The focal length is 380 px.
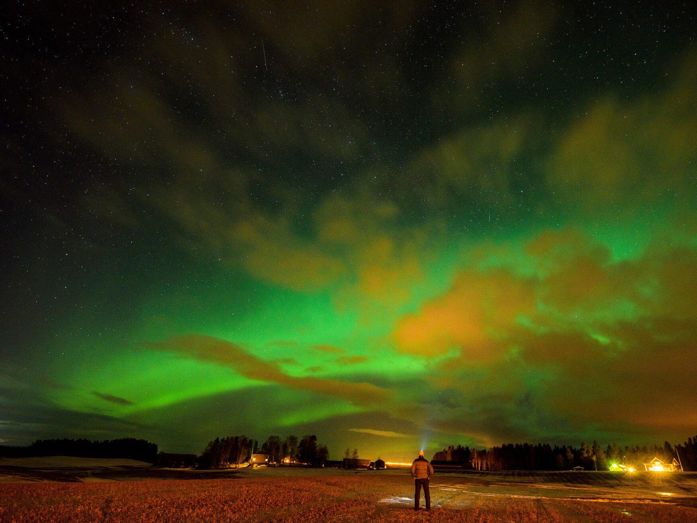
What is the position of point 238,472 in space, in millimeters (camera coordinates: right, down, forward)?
(-17778, 34959, 61642)

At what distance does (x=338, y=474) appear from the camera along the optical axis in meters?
64.5

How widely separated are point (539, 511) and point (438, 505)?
5529 mm

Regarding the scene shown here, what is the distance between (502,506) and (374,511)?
9304 millimetres

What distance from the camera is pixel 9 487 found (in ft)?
82.6

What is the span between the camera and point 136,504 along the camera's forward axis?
1813 centimetres

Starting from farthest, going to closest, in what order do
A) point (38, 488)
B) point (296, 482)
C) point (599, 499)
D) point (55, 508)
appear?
1. point (296, 482)
2. point (599, 499)
3. point (38, 488)
4. point (55, 508)

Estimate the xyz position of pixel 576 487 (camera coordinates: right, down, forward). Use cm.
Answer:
(3201, 3210, 5140)

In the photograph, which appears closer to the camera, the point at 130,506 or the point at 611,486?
the point at 130,506

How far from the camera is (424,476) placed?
18.4 metres

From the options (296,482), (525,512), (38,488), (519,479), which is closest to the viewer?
(525,512)

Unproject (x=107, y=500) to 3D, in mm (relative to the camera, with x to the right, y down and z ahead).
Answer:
(-12084, 12228, 19286)

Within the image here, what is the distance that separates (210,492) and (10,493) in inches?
414

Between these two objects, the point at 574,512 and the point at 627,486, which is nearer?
the point at 574,512

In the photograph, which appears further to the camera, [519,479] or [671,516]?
[519,479]

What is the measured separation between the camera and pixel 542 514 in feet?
62.9

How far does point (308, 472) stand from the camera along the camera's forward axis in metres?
77.1

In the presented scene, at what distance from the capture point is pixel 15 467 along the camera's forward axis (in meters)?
62.4

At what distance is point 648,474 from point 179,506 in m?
97.2

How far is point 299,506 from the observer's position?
62.2ft

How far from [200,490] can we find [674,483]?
74.6m

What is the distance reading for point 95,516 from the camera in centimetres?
1470

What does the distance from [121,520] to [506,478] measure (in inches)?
3193
